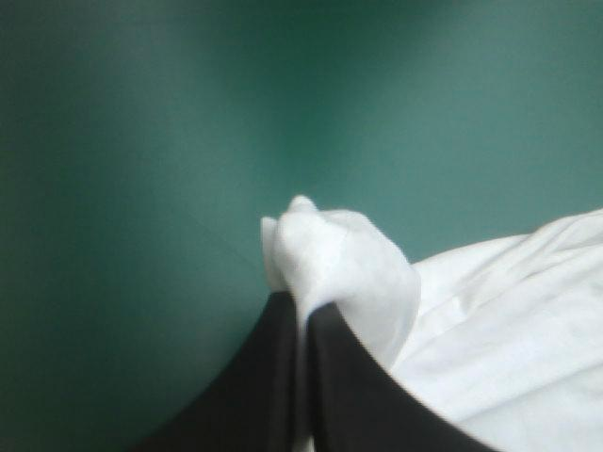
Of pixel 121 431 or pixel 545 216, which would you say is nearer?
pixel 121 431

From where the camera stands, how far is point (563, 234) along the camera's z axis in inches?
11.52

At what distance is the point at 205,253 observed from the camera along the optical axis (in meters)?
0.250

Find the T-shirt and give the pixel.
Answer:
(330,258)

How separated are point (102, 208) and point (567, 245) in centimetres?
27.6

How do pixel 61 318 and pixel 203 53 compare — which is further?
pixel 203 53

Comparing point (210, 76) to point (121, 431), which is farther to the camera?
point (210, 76)

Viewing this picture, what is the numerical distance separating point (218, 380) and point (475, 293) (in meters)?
0.214

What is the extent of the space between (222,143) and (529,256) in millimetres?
197

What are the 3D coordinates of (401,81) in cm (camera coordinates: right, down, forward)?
(7.4, -8.7, 33.3)

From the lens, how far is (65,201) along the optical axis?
0.250 metres

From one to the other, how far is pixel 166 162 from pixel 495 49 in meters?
0.266

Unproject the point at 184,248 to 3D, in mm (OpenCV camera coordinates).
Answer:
(-61, 24, 250)

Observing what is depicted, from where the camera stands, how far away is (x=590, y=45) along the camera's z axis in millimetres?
387

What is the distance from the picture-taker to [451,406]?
0.751 ft

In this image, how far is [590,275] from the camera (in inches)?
10.76

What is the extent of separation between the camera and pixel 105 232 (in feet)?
0.808

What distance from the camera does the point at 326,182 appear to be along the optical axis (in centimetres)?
28.4
